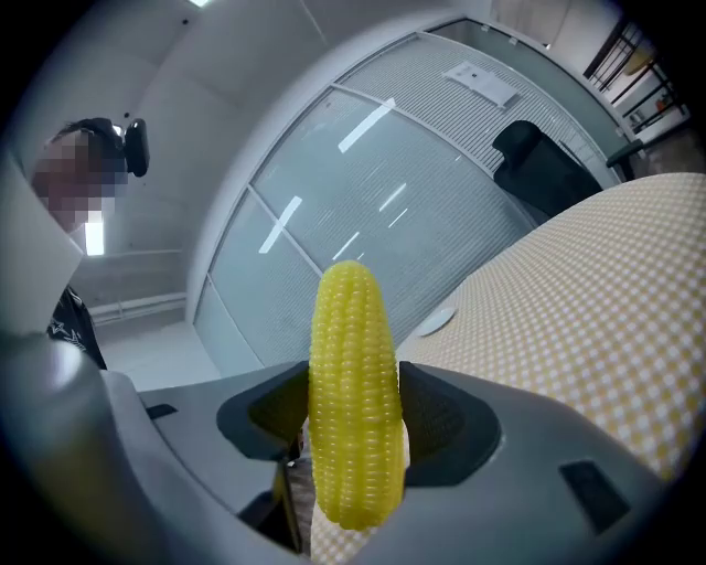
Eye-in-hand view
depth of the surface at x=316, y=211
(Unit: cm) 99.5 centimeters.
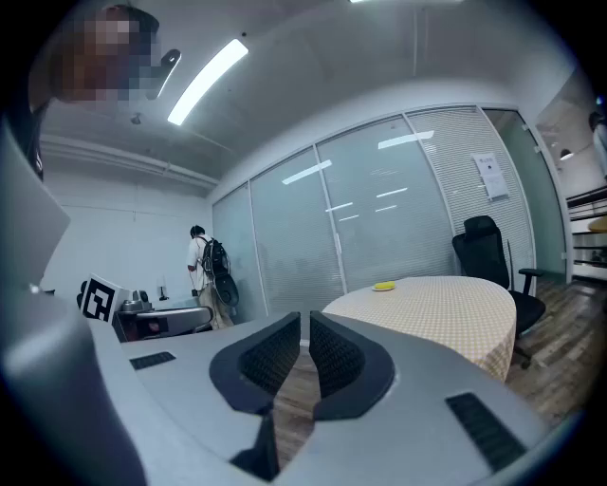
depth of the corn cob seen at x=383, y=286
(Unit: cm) 93.7 centimeters.
